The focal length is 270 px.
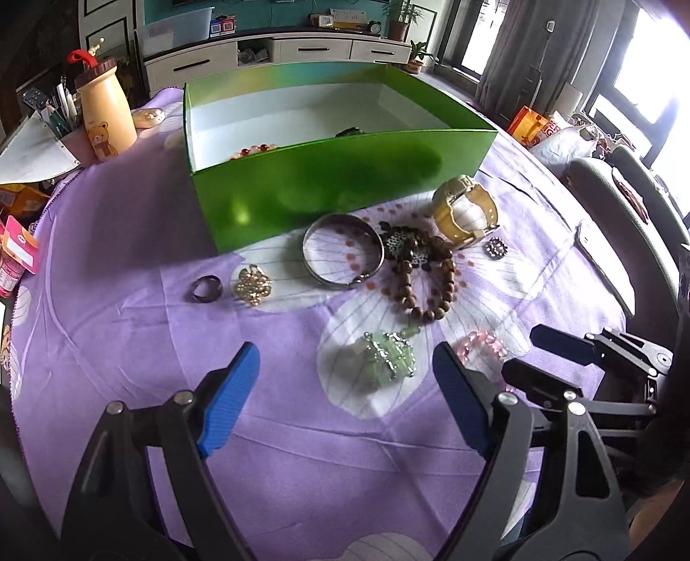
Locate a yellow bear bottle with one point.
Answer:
(108, 117)

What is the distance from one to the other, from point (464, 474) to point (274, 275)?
181mm

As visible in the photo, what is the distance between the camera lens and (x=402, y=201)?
0.230 metres

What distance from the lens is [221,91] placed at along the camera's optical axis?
0.227m

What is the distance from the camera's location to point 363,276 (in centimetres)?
17.7

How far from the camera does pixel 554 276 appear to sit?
0.216 metres

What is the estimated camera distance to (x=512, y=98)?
4.884ft

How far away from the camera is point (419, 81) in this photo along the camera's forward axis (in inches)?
10.36

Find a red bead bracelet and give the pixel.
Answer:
[255, 150]

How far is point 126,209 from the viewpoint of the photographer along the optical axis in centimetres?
18.3

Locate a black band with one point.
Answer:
(352, 130)

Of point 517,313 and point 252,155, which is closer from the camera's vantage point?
point 252,155

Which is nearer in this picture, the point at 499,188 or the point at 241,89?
the point at 241,89

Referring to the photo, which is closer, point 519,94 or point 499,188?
point 499,188

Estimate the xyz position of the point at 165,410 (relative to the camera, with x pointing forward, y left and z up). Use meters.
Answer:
(0.061, 0.056, -0.043)

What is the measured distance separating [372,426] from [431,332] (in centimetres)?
7.2

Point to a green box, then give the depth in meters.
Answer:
(337, 181), 0.173 meters

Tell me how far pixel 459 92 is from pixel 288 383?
281.3 centimetres

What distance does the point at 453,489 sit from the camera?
4.34 inches

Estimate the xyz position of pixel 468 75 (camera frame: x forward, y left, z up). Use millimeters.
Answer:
(2030, -1339, 2135)

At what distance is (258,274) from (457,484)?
18.3 centimetres
